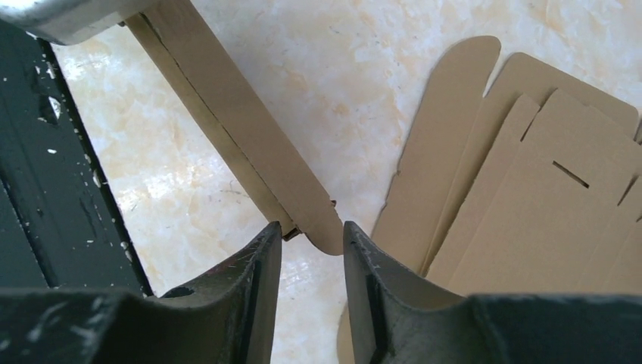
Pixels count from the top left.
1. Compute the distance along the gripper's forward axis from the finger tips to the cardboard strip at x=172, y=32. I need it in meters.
0.070 m
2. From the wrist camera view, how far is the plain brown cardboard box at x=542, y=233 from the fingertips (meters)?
0.288 m
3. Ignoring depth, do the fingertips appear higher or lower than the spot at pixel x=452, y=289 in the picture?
higher
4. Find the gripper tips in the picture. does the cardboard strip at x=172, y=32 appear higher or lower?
higher
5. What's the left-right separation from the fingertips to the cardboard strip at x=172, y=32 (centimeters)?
left by 6.4 cm
